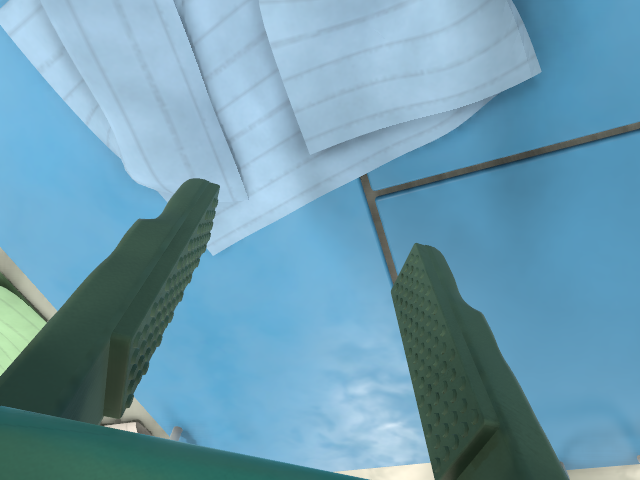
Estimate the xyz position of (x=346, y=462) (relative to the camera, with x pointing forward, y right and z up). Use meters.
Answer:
(0.360, 0.023, -0.193)

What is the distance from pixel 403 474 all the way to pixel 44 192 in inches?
14.10

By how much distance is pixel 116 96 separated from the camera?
0.180 m

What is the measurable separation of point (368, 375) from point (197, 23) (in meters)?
0.238

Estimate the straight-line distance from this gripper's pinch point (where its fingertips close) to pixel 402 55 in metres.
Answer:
0.079

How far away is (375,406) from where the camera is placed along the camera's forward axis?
313mm

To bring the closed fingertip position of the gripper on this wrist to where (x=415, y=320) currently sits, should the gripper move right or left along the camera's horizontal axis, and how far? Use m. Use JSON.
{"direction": "right", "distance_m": 0.031}

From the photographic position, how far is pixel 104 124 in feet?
0.655

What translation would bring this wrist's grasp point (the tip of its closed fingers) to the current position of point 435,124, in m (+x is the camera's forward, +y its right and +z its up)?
(0.039, 0.054, 0.049)

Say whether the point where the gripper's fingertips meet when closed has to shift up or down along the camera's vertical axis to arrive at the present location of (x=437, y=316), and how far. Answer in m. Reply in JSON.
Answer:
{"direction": "down", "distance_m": 0.023}

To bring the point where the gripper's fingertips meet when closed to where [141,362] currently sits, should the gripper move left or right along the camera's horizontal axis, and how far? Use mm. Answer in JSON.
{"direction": "left", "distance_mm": 32}

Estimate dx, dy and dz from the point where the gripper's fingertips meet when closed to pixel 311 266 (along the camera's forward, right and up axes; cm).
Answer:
(9.9, -0.2, -1.8)

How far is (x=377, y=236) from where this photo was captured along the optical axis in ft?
0.757

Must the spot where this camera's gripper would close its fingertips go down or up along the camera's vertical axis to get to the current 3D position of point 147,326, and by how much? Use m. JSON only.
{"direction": "down", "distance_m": 0.019}

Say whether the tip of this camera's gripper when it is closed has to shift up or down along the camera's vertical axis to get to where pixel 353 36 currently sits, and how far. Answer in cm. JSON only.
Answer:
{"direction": "up", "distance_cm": 7.5}

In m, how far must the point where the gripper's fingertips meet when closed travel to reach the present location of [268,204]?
0.082

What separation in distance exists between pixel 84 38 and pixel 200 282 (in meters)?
0.142

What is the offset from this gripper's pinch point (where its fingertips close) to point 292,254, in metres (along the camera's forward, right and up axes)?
(0.095, -0.013, -0.011)

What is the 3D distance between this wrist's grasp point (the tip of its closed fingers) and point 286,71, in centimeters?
6.8

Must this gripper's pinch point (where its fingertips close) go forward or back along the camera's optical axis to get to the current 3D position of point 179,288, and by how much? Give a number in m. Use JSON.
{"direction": "back", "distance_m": 0.043}
